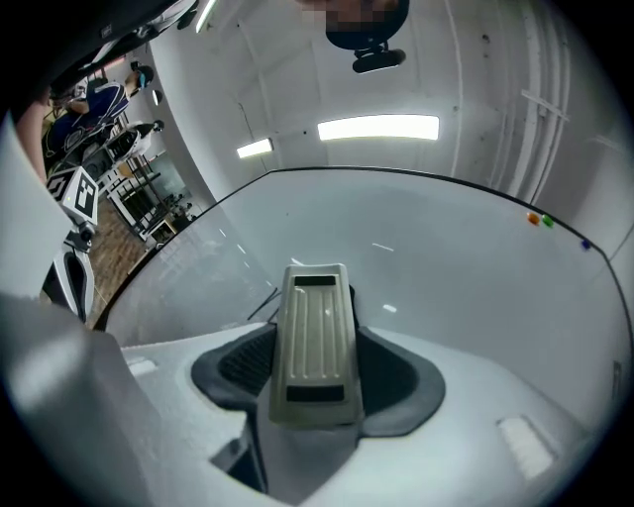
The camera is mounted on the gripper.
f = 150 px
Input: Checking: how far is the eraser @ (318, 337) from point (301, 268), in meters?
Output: 0.050 meters
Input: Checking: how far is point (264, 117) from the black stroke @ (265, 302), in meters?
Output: 4.079 meters
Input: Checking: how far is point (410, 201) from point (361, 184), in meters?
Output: 0.120 meters
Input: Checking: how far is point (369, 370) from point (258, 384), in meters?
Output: 0.063 meters
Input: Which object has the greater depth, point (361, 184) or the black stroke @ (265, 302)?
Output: point (361, 184)
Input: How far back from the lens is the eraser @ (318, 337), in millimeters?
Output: 87 millimeters
